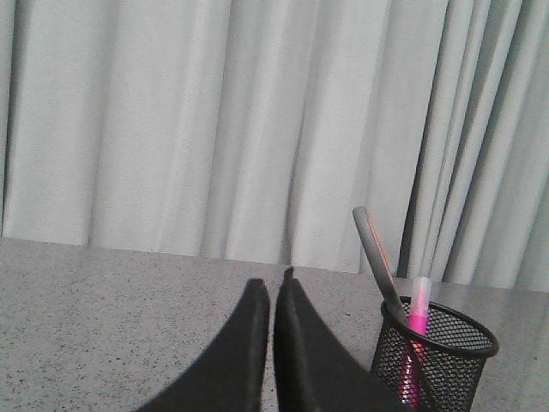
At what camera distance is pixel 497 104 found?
2.609 feet

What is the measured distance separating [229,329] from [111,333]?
0.357m

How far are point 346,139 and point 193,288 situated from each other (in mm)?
331

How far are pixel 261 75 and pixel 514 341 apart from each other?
20.06 inches

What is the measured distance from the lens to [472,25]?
28.80 inches

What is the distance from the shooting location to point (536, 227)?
0.860 m

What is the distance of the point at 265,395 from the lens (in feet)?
1.164

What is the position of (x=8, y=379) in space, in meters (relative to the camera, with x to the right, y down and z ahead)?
(-0.194, 0.139, 0.309)

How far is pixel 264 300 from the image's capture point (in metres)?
0.098

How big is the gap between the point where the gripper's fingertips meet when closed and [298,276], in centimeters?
54.8

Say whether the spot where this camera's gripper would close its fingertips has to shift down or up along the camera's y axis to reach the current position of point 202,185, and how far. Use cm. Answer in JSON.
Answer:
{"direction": "up", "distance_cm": 3.8}

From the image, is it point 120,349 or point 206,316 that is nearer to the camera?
point 120,349

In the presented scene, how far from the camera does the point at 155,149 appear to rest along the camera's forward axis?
0.602 metres

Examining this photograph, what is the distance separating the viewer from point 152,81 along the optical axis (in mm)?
591

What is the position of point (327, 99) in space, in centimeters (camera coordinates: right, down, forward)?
(8.2, -14.1, 66.4)

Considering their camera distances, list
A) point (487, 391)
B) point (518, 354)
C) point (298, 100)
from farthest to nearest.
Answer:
point (298, 100) → point (518, 354) → point (487, 391)

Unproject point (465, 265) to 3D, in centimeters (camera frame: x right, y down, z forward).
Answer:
(37.4, 15.0, 83.6)

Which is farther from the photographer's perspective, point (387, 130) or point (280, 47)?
point (387, 130)

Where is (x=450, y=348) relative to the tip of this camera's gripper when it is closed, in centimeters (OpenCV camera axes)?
(12.1, 7.6, 17.7)

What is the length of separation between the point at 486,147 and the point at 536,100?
126 millimetres

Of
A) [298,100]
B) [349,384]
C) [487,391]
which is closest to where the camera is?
[349,384]

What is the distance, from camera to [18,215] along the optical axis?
55.3 cm

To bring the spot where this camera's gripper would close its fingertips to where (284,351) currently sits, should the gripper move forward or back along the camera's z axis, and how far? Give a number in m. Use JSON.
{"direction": "back", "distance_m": 0.023}

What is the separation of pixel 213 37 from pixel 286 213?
295 mm

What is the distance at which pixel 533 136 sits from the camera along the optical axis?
0.818 meters

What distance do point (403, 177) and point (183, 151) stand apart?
406 mm

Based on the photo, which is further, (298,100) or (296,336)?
(298,100)
